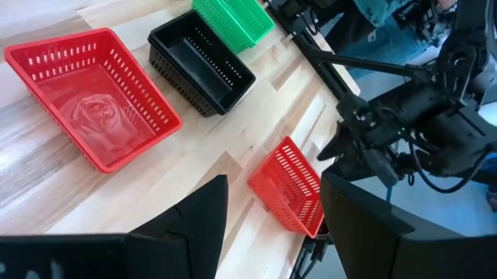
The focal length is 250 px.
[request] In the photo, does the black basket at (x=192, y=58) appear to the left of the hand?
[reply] yep
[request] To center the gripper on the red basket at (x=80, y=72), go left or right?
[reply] left
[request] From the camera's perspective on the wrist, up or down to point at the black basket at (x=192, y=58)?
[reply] up
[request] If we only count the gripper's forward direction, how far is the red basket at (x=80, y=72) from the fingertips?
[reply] 24.5 centimetres
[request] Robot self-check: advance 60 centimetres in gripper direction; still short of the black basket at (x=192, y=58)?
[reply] nope
